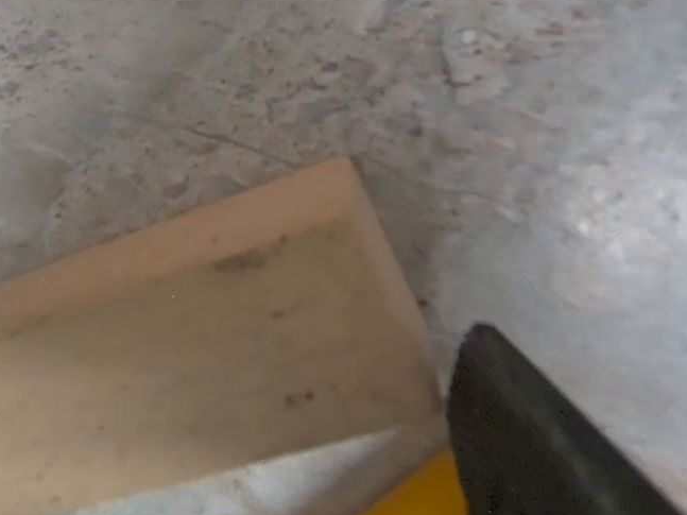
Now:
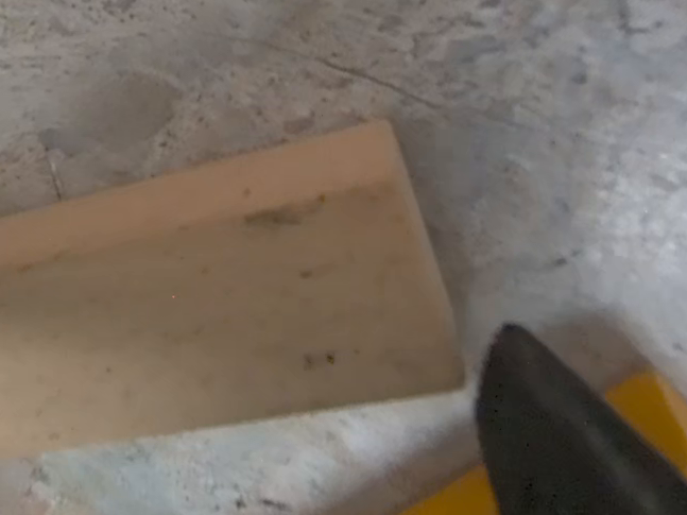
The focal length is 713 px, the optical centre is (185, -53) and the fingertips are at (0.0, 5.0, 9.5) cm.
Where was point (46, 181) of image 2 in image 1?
out of view
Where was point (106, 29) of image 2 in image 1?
out of view
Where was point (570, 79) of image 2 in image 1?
[408, 132]
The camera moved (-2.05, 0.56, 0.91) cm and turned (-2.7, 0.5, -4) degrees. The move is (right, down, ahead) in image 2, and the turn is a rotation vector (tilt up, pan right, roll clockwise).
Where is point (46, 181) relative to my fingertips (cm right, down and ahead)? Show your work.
In image 1: out of view, so can't triangulate
Estimated depth ≈ 11.1 cm
Right of the camera ≈ -2.2 cm
Down from the camera ≈ 3.4 cm
Offset = (right, down, depth) − fingertips = (-2.2, 3.4, 11.1) − (0.0, 5.0, 9.5) = (-2.2, -1.6, 1.6) cm
Would the fingertips close on that exact spot? no
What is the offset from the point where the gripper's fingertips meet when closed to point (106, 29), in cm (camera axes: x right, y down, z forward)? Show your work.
In image 1: out of view, so can't triangulate
Estimated depth ≈ 10.3 cm
Right of the camera = (x − centre x) × depth / focal length = (106 − 185) × 10.3 / 713 = -1.1 cm
Down from the camera = (y − centre y) × depth / focal length = (29 − (-53)) × 10.3 / 713 = 1.2 cm
Offset = (right, down, depth) − fingertips = (-1.1, 1.2, 10.3) − (0.0, 5.0, 9.5) = (-1.1, -3.8, 0.8) cm
Would the fingertips close on that exact spot? no
